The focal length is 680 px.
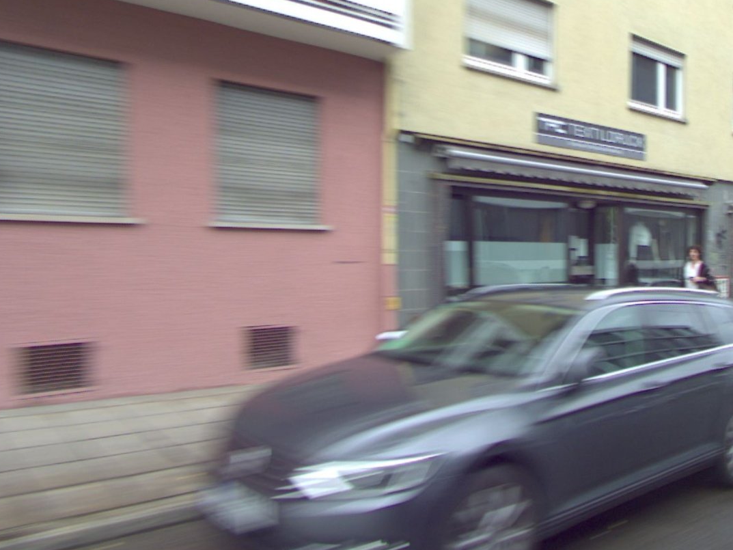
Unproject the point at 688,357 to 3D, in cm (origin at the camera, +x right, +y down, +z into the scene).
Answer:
(220, 54, 439)

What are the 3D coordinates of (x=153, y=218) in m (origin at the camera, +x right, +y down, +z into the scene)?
(-2.12, -0.55, 7.20)

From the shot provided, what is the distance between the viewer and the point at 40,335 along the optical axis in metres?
6.65

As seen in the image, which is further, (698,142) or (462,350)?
(698,142)

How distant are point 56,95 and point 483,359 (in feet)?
15.4

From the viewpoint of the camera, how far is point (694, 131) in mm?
12874

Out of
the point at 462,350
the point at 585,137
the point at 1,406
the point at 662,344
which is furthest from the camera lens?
the point at 585,137

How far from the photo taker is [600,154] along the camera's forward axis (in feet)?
36.5

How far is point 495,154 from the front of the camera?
948 centimetres

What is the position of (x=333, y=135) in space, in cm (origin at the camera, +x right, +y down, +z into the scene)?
(-38, -163, 833)

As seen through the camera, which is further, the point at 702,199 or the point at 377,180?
the point at 702,199

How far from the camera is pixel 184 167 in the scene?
7371 mm

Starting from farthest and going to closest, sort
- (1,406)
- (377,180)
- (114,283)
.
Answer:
(377,180) → (114,283) → (1,406)

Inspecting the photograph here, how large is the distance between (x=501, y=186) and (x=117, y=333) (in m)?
5.38

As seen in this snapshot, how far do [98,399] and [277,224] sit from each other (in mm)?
2518

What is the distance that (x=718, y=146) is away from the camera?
13425 mm

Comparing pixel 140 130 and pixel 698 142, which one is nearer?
pixel 140 130

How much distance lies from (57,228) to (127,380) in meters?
1.55

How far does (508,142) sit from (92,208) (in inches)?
226

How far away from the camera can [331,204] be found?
8.36 meters

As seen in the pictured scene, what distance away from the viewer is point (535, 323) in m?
5.14

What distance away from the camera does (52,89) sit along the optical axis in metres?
6.74

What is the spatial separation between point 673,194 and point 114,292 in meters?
10.3
